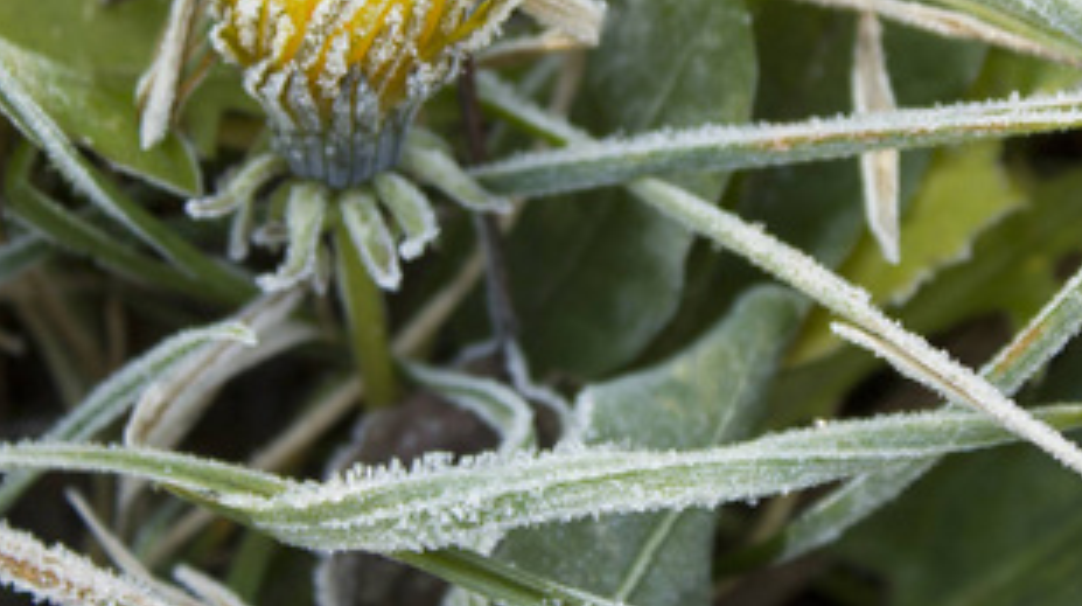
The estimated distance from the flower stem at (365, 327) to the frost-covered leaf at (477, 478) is three centimetres.
